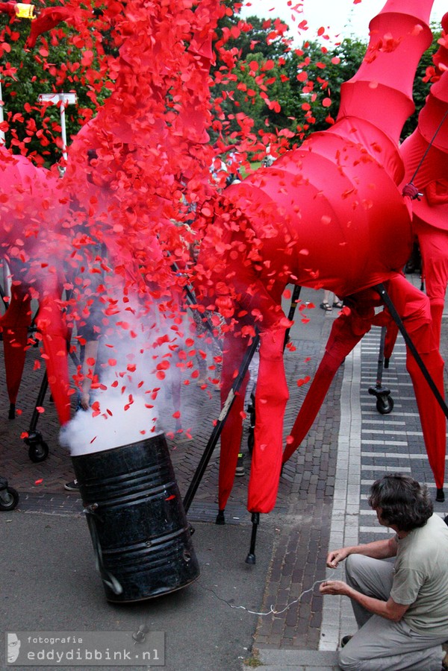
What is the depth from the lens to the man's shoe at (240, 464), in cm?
659.4
